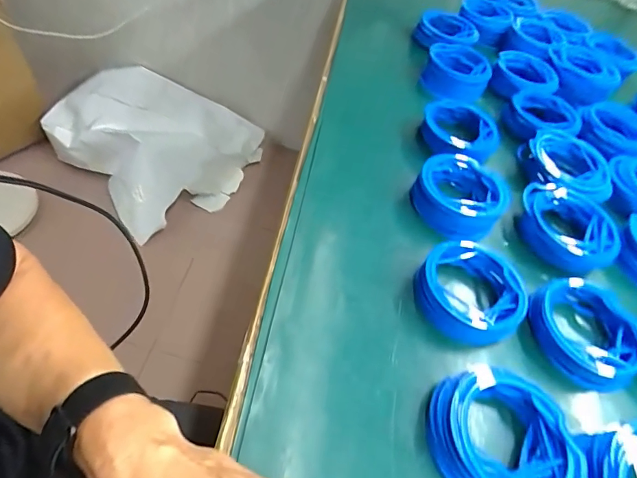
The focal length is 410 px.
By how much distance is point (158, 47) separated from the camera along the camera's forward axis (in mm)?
1489

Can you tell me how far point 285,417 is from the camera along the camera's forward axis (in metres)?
0.318

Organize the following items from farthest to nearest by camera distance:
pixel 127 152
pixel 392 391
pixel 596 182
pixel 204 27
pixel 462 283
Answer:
pixel 204 27 > pixel 127 152 > pixel 596 182 > pixel 462 283 > pixel 392 391

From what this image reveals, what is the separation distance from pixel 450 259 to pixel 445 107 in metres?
0.277

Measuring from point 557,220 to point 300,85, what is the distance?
1142 mm

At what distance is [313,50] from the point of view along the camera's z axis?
4.248 ft

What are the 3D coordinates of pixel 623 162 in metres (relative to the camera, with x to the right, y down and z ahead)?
(0.412, -0.104, 0.601)

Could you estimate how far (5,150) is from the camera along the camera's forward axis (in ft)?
4.057

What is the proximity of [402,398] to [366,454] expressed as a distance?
57mm

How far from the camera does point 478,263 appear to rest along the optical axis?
0.432 metres

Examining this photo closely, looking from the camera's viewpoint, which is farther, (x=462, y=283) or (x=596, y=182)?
(x=596, y=182)

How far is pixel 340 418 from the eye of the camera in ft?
1.082

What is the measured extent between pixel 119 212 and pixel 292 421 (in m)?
1.196

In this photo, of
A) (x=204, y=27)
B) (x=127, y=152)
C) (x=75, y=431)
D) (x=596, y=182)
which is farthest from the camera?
(x=204, y=27)

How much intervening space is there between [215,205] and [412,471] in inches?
46.39

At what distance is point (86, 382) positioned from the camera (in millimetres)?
267

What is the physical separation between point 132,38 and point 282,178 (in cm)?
75.6

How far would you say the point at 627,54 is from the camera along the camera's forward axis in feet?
2.564

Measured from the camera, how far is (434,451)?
327 mm

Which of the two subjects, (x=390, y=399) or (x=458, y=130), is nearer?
(x=390, y=399)

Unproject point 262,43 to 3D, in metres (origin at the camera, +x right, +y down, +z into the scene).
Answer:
(-0.187, -0.642, 1.351)

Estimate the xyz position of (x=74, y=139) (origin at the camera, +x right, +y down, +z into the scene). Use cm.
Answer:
(-76.4, -31.0, 123.5)

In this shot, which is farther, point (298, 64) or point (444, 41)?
point (298, 64)
